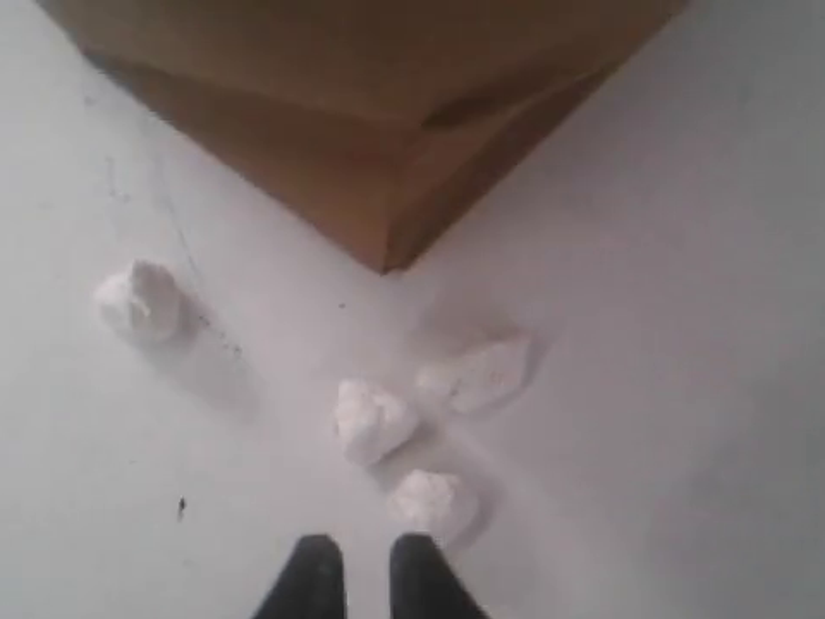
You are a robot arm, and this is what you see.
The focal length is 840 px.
Q: Looking at the white scrap located at column 377, row 422, how wide is it in centimeters? Roughly is fine.
A: 2 cm.
Q: Distance of the white scrap located at column 377, row 422 from the lens in centimeters? Roughly is fine.
A: 22 cm.
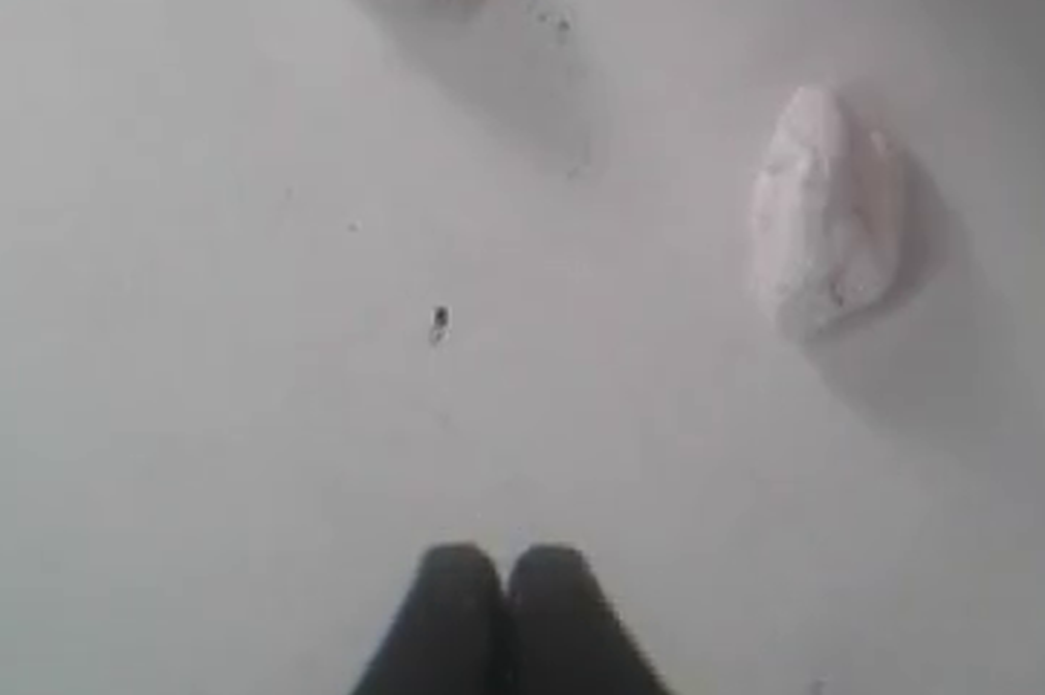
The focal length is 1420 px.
Q: Distance of the white scrap located at column 832, row 183 from the lens in centimeters? Roughly is fine.
A: 18 cm.
